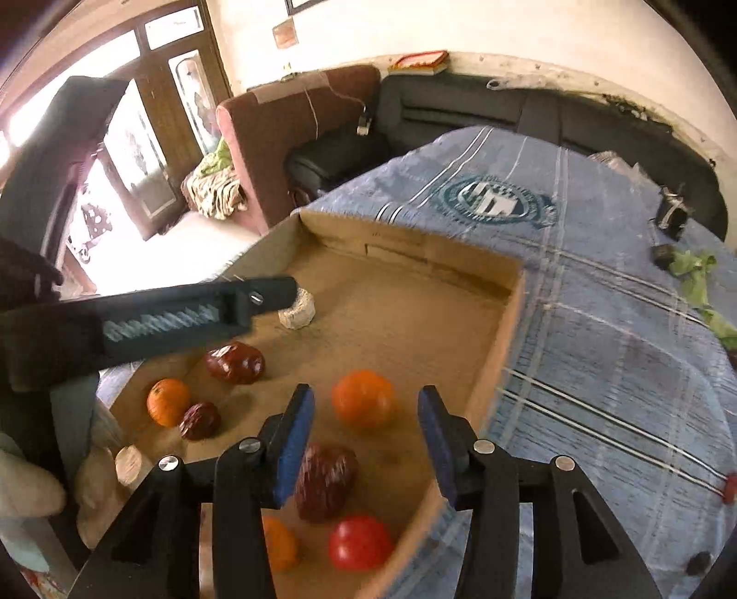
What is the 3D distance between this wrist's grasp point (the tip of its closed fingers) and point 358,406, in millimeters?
13

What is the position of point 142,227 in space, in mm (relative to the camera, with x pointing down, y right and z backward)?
(-954, -2333, -2189)

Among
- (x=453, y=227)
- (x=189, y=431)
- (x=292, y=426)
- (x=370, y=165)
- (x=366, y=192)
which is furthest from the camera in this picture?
(x=370, y=165)

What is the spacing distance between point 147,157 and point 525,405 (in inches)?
132.81

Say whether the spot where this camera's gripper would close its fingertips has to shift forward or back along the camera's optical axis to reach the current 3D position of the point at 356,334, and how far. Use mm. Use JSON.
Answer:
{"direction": "forward", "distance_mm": 62}

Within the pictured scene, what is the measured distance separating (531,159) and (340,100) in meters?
1.293

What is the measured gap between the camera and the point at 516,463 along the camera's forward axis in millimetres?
70

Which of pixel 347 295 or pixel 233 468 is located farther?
pixel 347 295

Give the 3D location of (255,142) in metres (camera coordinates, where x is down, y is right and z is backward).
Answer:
(-0.826, -0.513, -1.077)

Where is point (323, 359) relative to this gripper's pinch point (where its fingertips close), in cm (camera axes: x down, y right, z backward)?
(-1.0, -2.8, -5.3)

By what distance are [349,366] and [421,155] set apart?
350 mm

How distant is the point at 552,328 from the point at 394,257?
134mm

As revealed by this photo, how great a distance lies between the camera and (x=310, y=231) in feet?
0.833

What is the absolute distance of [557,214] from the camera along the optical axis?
25.1 cm

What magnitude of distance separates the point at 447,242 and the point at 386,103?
1471 mm

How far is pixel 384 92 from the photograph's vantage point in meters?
1.159

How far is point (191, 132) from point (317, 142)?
2113mm

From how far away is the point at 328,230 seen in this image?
243 millimetres

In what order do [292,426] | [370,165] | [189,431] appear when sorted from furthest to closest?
[370,165], [189,431], [292,426]

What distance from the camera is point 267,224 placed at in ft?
4.694

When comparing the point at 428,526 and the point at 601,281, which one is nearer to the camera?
the point at 428,526

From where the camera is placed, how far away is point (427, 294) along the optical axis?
0.662 ft

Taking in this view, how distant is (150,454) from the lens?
0.147 meters

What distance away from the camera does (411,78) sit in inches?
40.66

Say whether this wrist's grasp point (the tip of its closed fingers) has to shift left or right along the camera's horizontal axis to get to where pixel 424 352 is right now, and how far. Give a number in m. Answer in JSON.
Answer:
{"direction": "right", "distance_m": 0.036}

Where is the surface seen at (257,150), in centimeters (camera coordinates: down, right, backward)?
(-79.8, -51.1, -111.2)
